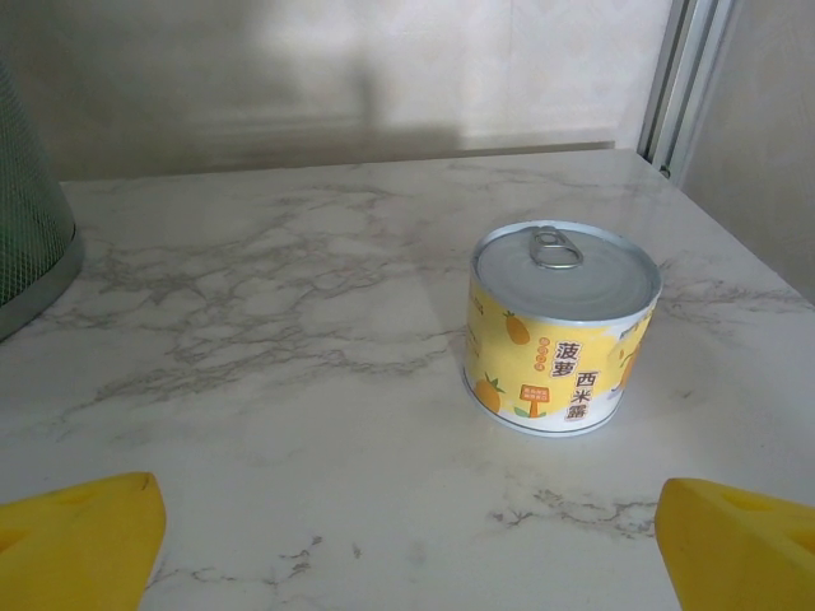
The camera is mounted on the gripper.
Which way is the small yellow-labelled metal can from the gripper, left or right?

right

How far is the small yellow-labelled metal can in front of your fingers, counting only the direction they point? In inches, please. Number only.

4

